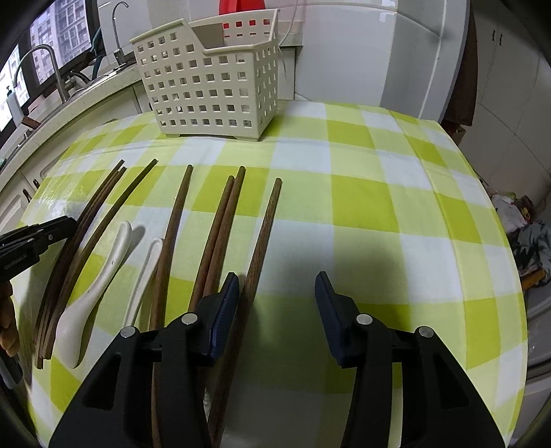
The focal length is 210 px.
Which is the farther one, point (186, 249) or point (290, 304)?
point (186, 249)

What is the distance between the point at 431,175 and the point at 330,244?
0.164 metres

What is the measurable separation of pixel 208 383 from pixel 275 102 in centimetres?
28.4

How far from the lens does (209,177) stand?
187 mm

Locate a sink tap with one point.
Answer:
(58, 81)

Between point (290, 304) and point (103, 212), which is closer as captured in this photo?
point (290, 304)

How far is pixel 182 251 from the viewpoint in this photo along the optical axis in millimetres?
143

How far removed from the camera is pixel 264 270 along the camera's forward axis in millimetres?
135

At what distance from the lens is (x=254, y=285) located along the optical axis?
0.129 m

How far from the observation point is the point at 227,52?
0.440 feet

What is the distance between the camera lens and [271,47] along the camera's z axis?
159 mm

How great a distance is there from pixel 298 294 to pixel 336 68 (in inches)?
19.67

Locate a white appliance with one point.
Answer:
(379, 52)

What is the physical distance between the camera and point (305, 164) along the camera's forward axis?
0.194m

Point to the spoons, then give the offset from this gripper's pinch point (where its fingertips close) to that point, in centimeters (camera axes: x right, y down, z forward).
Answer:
(104, 273), offset (-14.0, 0.0, -0.3)

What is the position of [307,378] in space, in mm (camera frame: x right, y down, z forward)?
(17, 84, 96)

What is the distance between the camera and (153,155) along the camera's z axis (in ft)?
0.711

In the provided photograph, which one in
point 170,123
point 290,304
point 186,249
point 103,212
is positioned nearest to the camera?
point 290,304

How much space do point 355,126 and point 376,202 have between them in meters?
0.135

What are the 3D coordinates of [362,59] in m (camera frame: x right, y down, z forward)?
(0.173, -0.342, 0.304)
